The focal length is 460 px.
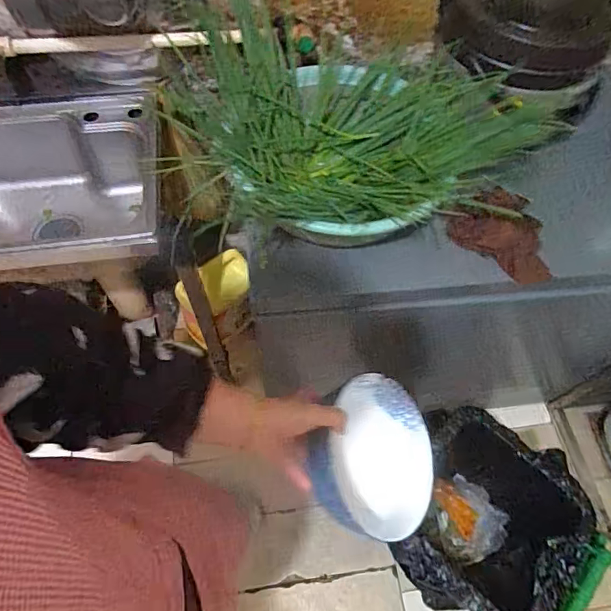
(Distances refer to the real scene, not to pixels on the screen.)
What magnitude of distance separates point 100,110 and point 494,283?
32.37 inches

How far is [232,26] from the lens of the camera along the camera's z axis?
88.7 centimetres

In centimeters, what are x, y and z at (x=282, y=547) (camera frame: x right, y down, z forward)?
(-6.3, 66.7, 129.3)

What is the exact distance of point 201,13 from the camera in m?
0.849

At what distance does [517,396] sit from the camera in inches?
53.94

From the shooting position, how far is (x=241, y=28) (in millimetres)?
890

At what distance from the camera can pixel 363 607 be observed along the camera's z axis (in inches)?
46.73

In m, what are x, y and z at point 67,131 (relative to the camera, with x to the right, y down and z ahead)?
(-0.487, -0.358, 0.932)

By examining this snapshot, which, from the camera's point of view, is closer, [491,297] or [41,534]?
[41,534]

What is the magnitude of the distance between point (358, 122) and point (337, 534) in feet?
3.580

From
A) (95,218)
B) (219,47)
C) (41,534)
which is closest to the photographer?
(41,534)

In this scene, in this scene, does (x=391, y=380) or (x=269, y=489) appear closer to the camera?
(x=391, y=380)

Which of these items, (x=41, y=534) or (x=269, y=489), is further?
(x=269, y=489)

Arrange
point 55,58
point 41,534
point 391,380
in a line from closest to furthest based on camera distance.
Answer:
point 41,534, point 391,380, point 55,58

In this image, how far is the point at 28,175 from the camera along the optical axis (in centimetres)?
98.2

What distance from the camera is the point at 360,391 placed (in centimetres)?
63.5

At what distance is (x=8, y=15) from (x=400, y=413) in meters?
0.928

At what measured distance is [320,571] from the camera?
1256 millimetres

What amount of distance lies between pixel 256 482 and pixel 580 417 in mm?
919

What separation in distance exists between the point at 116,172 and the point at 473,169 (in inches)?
29.38

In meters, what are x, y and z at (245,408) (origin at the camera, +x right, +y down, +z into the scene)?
(-0.065, 0.111, 0.502)

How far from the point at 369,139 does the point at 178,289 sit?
534 mm

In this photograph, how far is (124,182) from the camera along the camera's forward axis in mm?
1017
